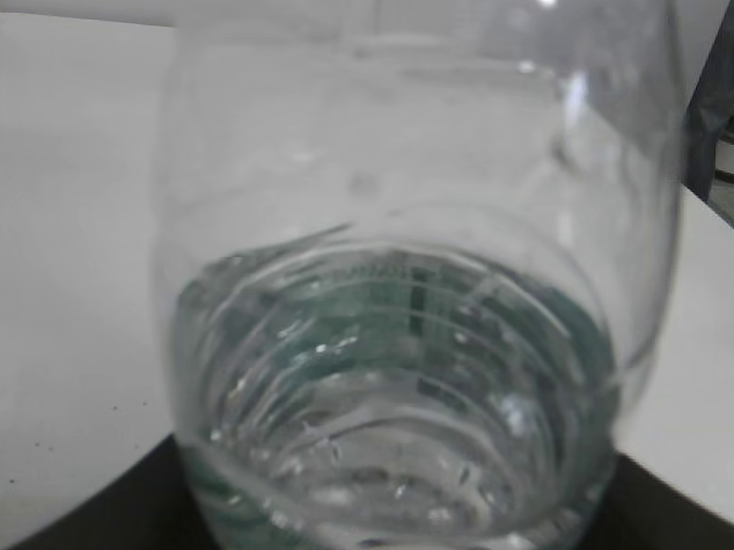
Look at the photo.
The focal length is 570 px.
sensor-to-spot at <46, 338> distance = 20 cm.
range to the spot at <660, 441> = 19 cm.
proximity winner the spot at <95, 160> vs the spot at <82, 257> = The spot at <82, 257>.
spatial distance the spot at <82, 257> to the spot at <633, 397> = 23 cm.
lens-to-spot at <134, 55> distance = 48 cm.
